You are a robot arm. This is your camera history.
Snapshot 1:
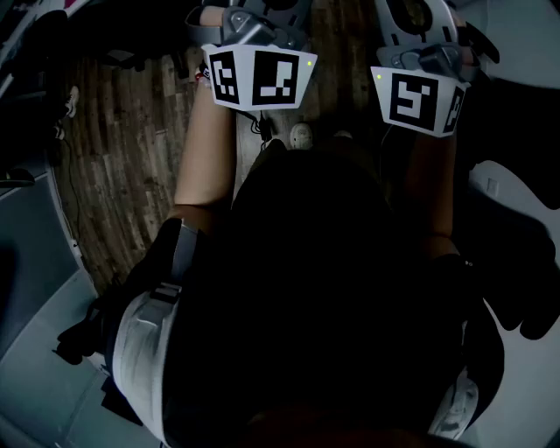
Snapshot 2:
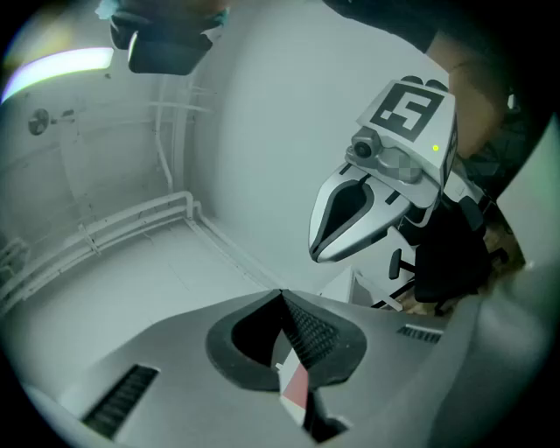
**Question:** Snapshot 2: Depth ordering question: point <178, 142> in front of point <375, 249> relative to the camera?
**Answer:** No

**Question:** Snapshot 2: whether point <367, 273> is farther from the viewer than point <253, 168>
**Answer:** No

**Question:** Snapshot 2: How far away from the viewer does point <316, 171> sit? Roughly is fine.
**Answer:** 44 inches

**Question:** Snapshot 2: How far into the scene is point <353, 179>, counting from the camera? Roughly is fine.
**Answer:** 5 inches

